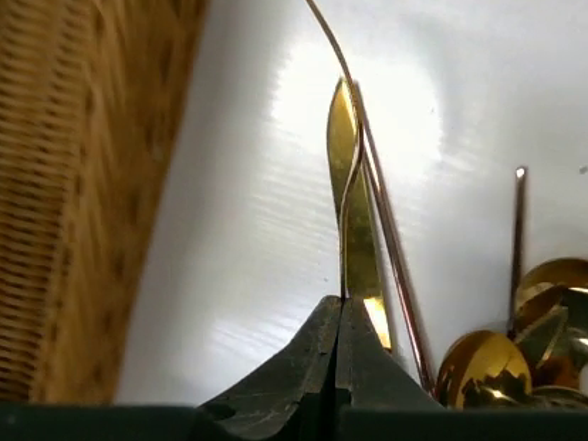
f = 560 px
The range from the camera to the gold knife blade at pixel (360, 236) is 22.9 centimeters.
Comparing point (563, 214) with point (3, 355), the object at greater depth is point (3, 355).
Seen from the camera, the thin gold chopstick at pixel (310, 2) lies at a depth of 22.5 centimeters.
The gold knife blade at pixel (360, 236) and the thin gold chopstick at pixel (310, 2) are 9.6 centimeters apart.
